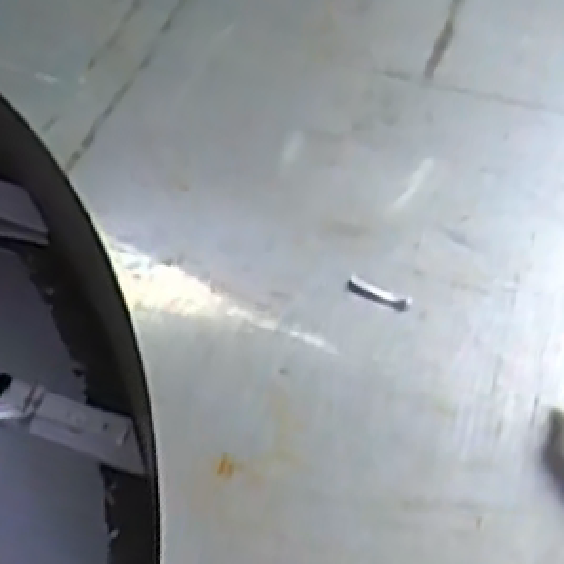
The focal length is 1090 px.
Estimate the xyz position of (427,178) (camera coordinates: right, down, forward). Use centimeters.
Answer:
(11.2, -8.0, 85.8)

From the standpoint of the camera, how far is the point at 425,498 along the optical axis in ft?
2.175

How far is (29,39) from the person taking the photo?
3.312ft

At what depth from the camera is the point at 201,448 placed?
0.689 m

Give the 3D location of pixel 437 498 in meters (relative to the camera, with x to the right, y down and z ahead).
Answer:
(0.093, 0.131, 0.663)

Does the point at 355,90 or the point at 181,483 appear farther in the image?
the point at 355,90

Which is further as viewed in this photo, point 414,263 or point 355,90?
point 355,90

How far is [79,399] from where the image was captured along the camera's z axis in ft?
1.980

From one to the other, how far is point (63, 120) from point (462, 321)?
1.145ft

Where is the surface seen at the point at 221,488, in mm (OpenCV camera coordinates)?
(-37, 128, 669)

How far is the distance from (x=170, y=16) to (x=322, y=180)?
24.8 centimetres

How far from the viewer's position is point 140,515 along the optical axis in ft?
1.786

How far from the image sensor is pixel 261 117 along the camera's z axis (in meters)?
0.894

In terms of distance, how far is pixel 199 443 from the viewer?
69.6cm

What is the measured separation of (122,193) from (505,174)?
295 millimetres

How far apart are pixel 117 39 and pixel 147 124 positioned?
12.4 cm

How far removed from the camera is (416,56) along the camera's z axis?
3.258 ft

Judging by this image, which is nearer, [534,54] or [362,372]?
[362,372]

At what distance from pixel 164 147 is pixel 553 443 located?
0.375 metres

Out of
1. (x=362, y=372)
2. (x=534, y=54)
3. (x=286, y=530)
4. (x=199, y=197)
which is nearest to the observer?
(x=286, y=530)

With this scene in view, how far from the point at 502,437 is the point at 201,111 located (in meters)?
0.371

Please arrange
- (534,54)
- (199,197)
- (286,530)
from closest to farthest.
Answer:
(286,530) < (199,197) < (534,54)

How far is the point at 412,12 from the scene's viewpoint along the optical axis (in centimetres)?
101.2
